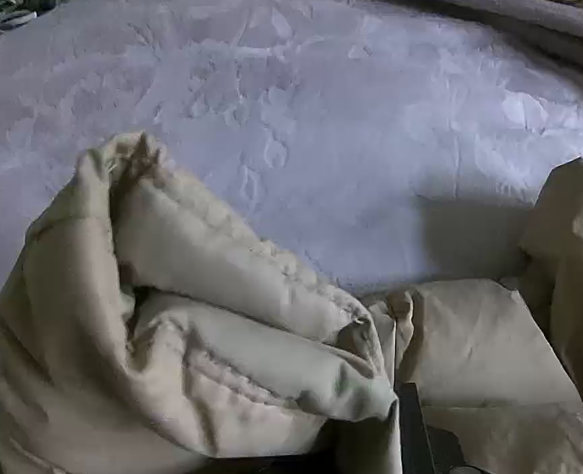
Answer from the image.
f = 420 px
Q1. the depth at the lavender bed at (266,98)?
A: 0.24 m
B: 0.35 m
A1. A: 0.24 m

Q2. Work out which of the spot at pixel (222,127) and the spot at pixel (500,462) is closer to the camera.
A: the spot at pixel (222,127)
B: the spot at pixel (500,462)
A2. B: the spot at pixel (500,462)

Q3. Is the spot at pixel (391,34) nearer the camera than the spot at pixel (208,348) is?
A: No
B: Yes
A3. A: No

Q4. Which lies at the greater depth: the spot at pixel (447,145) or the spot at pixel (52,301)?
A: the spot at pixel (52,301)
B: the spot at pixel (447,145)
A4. B: the spot at pixel (447,145)

